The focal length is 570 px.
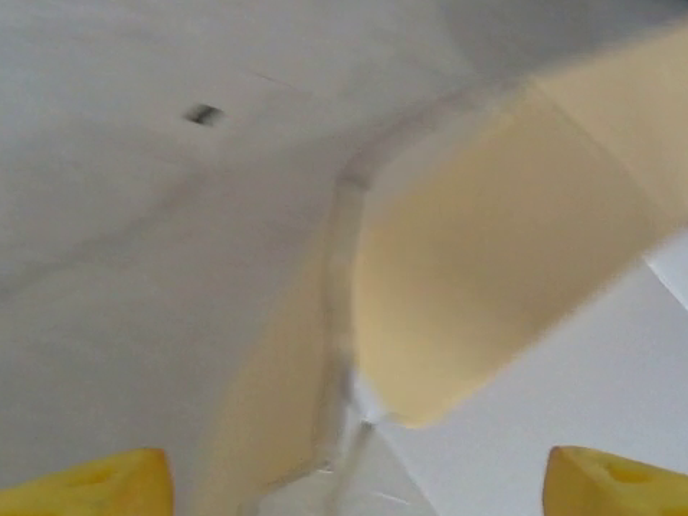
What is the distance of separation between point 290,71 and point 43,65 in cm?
11.9

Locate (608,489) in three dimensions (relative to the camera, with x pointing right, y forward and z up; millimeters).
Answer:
(35, 73, -30)

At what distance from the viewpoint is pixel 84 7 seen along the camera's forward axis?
0.288m

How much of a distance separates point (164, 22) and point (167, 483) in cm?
26.9

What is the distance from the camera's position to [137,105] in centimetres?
26.5

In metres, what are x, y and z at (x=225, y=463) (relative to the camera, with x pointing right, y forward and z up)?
(-0.041, 0.194, -0.071)

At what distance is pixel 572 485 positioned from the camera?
82mm

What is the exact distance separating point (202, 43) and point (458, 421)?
0.228m

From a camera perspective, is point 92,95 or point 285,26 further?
point 285,26

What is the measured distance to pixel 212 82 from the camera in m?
0.287

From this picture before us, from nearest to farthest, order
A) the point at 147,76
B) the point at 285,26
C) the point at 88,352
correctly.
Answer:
the point at 88,352, the point at 147,76, the point at 285,26

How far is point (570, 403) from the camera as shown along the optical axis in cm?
24.8

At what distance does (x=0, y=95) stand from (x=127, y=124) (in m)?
0.053

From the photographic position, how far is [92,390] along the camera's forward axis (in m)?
0.196

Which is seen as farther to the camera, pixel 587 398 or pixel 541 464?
pixel 587 398

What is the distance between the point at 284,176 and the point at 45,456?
0.152 meters

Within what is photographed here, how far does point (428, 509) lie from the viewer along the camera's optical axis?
8.17 inches

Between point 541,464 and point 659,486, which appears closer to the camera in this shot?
point 659,486

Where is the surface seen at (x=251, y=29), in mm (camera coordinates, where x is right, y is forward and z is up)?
(-52, 316, 127)

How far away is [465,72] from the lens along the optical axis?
0.354 meters

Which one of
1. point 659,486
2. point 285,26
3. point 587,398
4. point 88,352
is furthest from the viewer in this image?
point 285,26

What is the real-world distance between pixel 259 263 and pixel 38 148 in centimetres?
10.5

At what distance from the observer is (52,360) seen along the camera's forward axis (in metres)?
0.197
